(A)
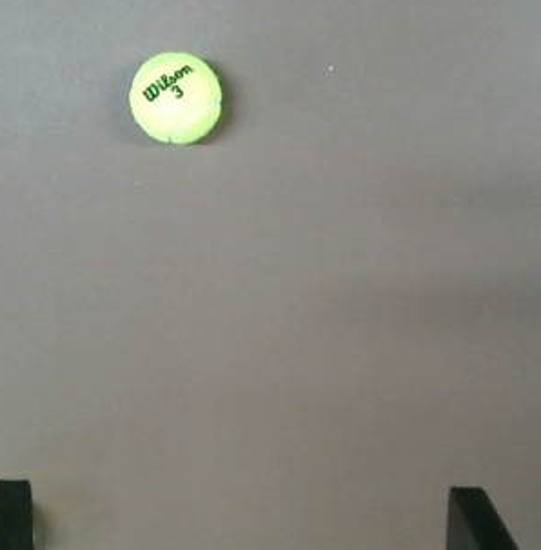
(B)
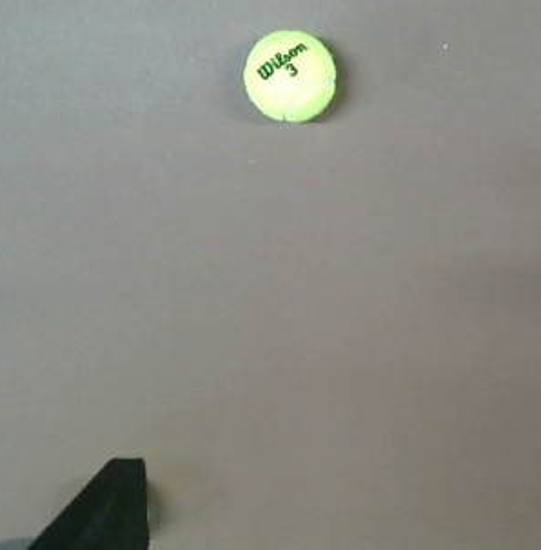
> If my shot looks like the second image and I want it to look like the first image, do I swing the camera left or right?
right
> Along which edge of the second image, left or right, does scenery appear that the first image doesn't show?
left
